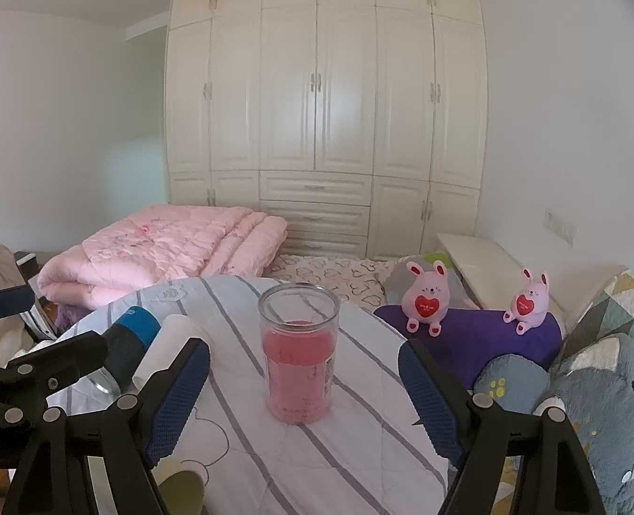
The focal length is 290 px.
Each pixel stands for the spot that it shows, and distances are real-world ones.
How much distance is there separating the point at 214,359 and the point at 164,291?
21.4 cm

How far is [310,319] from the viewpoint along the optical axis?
24.2 cm

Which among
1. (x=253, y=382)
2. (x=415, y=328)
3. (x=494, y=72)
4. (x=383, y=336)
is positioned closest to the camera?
(x=253, y=382)

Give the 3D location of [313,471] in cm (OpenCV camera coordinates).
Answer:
(-0.1, 18.9, 20.6)

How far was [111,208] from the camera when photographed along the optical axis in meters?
2.301

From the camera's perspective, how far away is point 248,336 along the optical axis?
0.384m

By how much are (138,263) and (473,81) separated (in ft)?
7.199

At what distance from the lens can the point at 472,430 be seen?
6.5 cm

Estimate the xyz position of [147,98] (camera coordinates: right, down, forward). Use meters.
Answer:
(-1.798, -1.747, 2.407)

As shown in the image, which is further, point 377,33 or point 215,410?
point 377,33

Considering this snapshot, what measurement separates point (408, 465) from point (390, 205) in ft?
6.138

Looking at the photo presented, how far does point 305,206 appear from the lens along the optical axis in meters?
2.028

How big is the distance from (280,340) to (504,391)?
61.0 centimetres

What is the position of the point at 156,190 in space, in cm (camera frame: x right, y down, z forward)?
(-173.4, -74.7, 276.6)

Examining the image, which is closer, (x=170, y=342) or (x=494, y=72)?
(x=170, y=342)

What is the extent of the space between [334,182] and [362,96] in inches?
24.68

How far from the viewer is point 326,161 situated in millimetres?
1898

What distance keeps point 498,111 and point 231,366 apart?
197.7 cm

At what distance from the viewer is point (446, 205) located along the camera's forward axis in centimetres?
188.1

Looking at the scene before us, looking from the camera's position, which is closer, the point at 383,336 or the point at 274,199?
the point at 383,336

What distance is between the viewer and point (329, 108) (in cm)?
175.6

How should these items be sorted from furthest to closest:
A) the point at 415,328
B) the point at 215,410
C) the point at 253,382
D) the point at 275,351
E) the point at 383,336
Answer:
1. the point at 415,328
2. the point at 383,336
3. the point at 253,382
4. the point at 215,410
5. the point at 275,351

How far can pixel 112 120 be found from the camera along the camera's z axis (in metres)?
2.066
